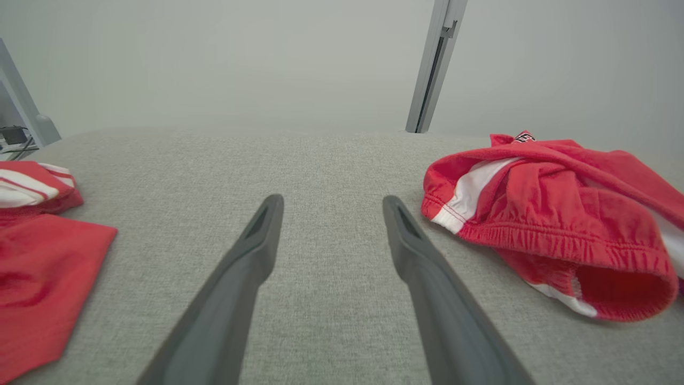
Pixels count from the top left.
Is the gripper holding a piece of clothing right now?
No, it's empty.
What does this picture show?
Two gripper fingers reach over a grey fabric-like surface with red and white clothing lying on the left and right.
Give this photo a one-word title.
Laundry
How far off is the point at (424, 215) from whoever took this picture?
Around 21.6 centimeters.
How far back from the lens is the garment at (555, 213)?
Around 15.6 centimeters.
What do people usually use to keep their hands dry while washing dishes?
Rubber gloves
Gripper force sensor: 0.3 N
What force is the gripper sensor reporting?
The gripper force sensor reports 0.3 N.
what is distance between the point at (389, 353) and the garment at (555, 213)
Around 13.0 centimeters.
